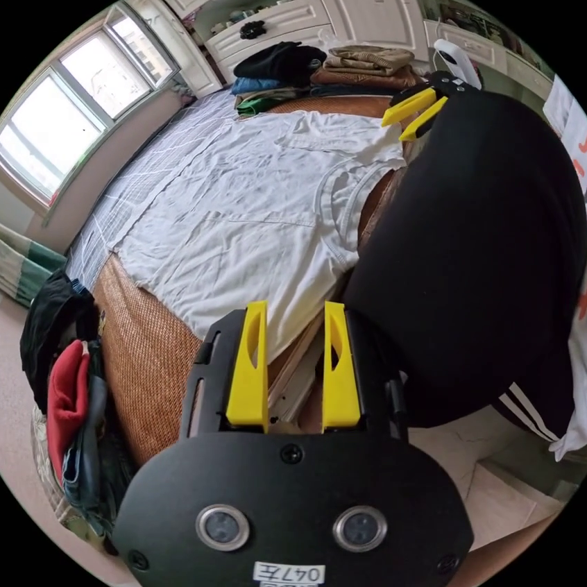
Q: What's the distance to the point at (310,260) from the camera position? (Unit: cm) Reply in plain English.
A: Around 43.3 centimeters.
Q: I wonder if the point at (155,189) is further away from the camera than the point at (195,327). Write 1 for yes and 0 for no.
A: 1
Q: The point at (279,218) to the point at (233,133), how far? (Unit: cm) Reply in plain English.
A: Roughly 98.7 centimeters.
